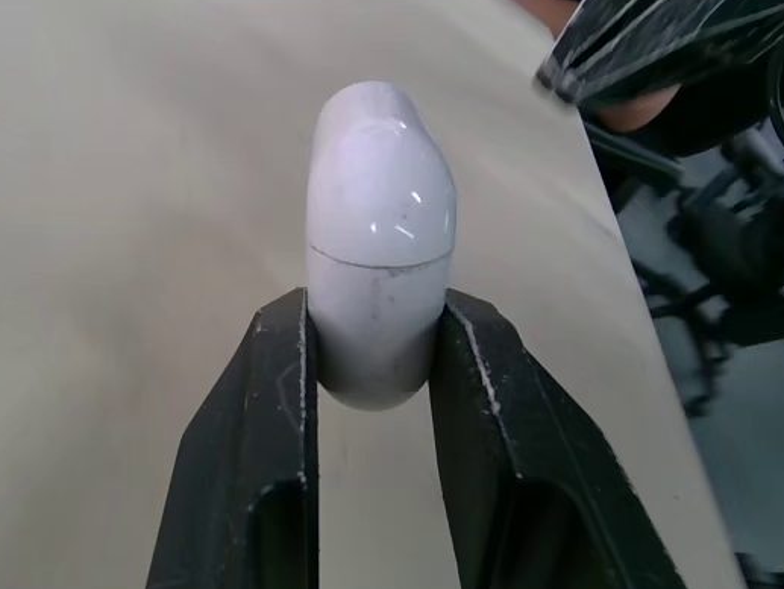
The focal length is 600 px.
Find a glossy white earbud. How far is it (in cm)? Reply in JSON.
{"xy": [379, 225], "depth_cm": 7.1}
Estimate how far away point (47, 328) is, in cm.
10.5
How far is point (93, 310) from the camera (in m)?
0.112
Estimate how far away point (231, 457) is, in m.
0.063
